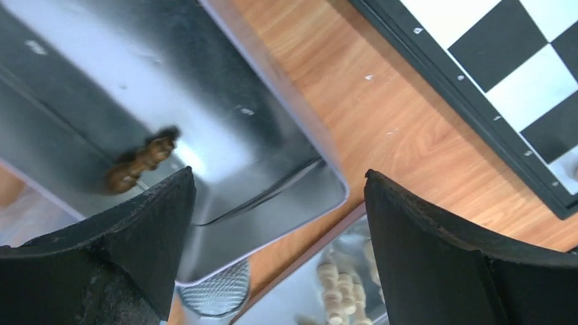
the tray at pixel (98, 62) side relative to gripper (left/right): Left.
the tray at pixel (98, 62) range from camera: 0.176 metres.
